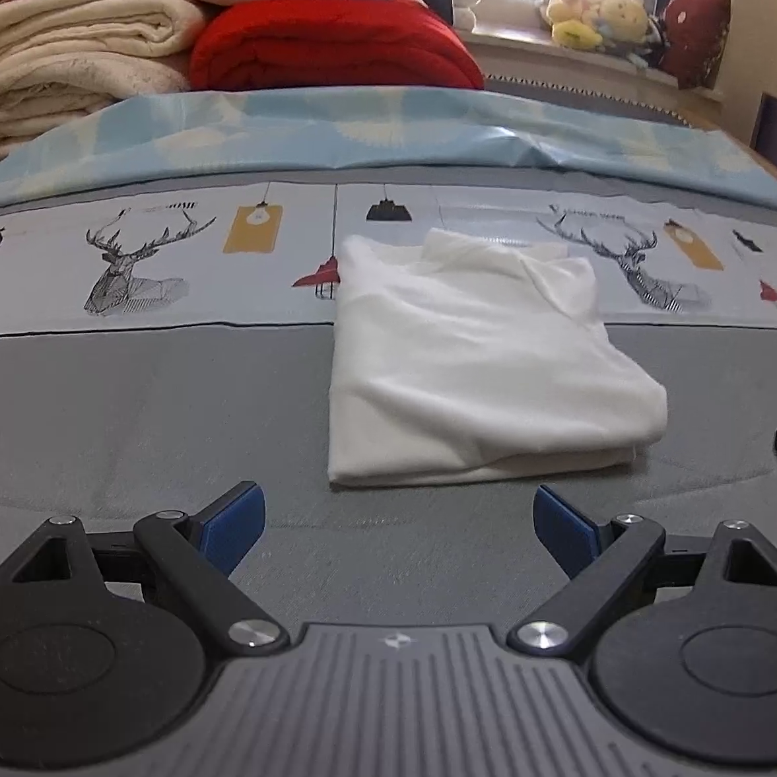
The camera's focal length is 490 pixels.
<question>Check whether the white garment at x=479, y=366 measures more than 6 inches from side to side.</question>
<answer>yes</answer>
<question>How far is the light blue patterned cover at x=138, y=140 away from the grey bed sheet at x=109, y=429?</question>
<answer>approx. 25 inches</answer>
<question>What distance is there between the white garment at x=479, y=366 and the red quilt at x=296, y=41?</question>
<answer>approx. 29 inches</answer>
